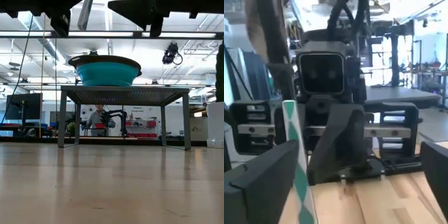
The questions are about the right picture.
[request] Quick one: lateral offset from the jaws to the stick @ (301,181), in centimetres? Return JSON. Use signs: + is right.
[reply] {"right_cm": -3.6}
